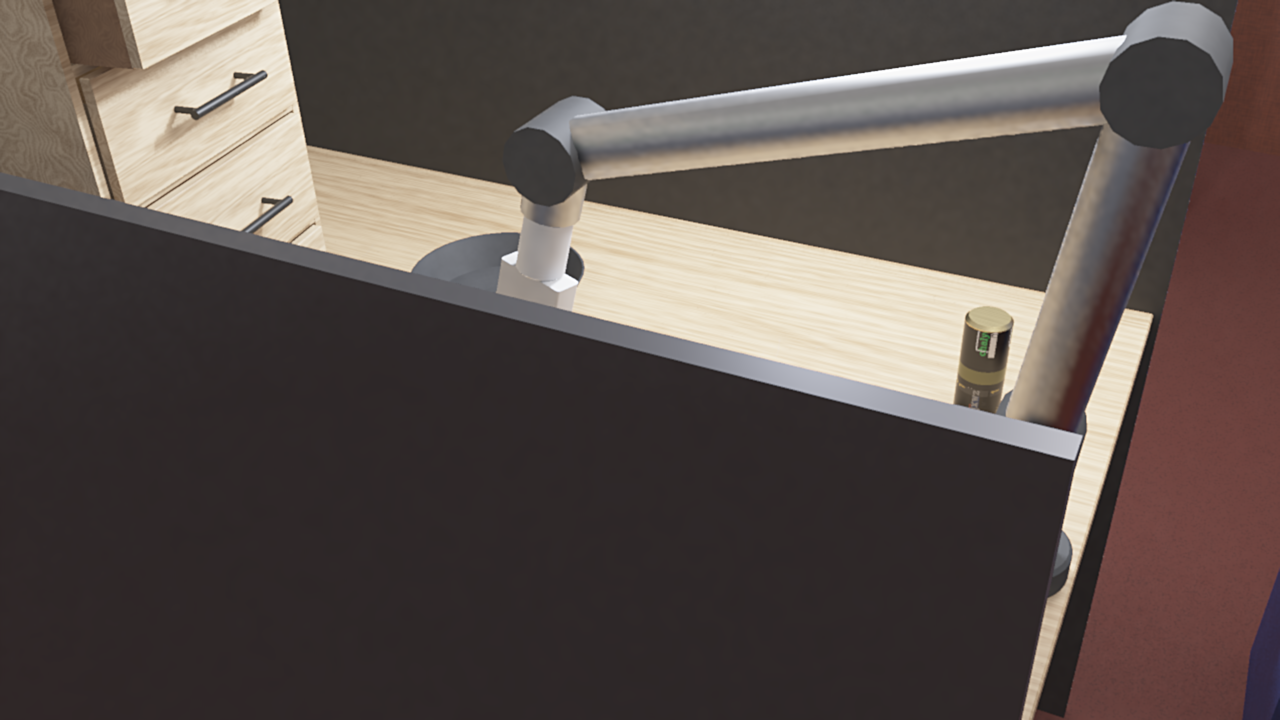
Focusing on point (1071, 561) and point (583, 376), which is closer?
point (583, 376)

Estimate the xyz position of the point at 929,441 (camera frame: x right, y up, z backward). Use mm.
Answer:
(135, -38, -556)

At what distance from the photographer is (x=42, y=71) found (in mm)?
1099

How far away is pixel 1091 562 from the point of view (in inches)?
70.92

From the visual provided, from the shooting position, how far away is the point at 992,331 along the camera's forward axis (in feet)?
4.244

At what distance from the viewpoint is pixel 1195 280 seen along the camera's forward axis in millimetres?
3196

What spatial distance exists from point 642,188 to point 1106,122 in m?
1.008

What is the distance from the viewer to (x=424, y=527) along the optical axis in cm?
77.4

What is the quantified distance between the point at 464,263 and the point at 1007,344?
77.7 cm

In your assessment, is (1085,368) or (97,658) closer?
(1085,368)

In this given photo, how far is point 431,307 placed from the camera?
2.189 feet

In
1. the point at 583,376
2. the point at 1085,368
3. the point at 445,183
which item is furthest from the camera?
the point at 445,183

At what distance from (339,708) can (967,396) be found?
0.768m

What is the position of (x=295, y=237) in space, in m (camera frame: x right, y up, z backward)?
(-0.450, 0.160, -1.552)

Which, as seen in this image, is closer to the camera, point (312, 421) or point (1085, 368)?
point (312, 421)

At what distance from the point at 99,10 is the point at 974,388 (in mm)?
967

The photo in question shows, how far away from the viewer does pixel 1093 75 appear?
87.9 centimetres

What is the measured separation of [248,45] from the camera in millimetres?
1326

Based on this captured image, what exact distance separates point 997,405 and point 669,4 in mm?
729

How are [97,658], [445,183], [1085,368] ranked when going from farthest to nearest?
[445,183] → [97,658] → [1085,368]

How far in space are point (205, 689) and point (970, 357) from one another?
85.2 cm

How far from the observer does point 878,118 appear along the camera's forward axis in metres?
0.976

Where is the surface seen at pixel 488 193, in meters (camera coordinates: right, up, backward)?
(-0.248, 0.272, -1.942)
